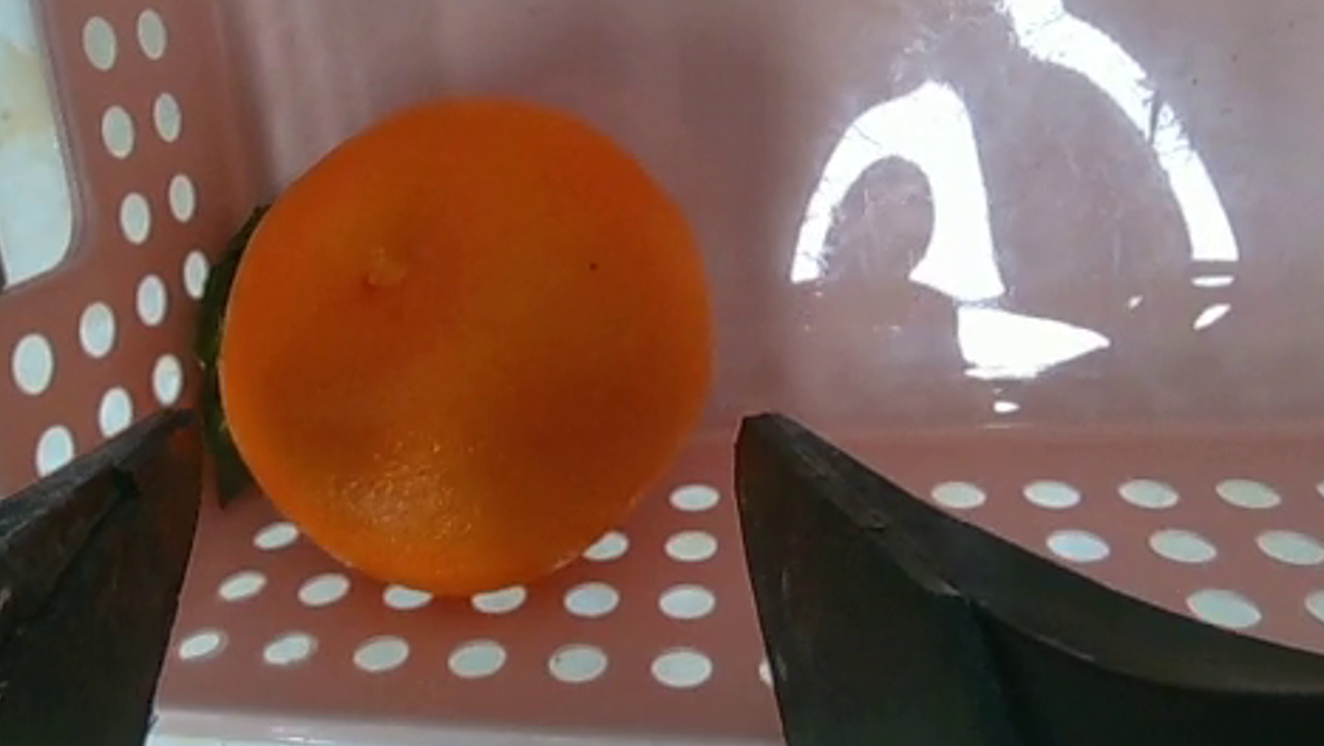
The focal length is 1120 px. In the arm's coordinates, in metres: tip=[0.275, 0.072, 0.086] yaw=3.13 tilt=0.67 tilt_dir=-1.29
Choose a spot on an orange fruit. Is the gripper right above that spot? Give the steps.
Orange fruit: at (463, 364)
Where the gripper would land: (471, 432)
Offset right in the image ≈ -0.002 m
Offset up in the image ≈ 0.008 m
Image right, in the arm's axes = (cos(yaw), sin(yaw)) = (cos(3.13), sin(3.13)) = (-1.000, 0.012)
Image up, in the arm's axes = (-sin(yaw), cos(yaw)) = (-0.012, -1.000)
Move = offset right × image right + offset up × image up = -0.002 × (-1.000, 0.012) + 0.008 × (-0.012, -1.000) = (0.002, -0.008) m
Target = tip + move = (0.275, 0.072) + (0.002, -0.008) = (0.277, 0.064) m
Distance to move = √(0.002² + (-0.008)²) = 0.008 m
Lined up (within 0.02 m)? 0.008 < 0.02, so yes
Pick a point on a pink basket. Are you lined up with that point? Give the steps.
Pink basket: at (1013, 100)
Where the gripper would land: (471, 432)
Offset right in the image ≈ 0.078 m
Offset up in the image ≈ 0.041 m
Image right, in the arm's axes = (cos(yaw), sin(yaw)) = (cos(3.13), sin(3.13)) = (-1.000, 0.012)
Image up, in the arm's axes = (-sin(yaw), cos(yaw)) = (-0.012, -1.000)
Move = offset right × image right + offset up × image up = 0.078 × (-1.000, 0.012) + 0.041 × (-0.012, -1.000) = (-0.078, -0.040) m
Target = tip + move = (0.275, 0.072) + (-0.078, -0.040) = (0.197, 0.032) m
Distance to move = √((-0.078)² + (-0.040)²) = 0.088 m
Lined up (within 0.02 m)? 0.088 ≥ 0.02, so no
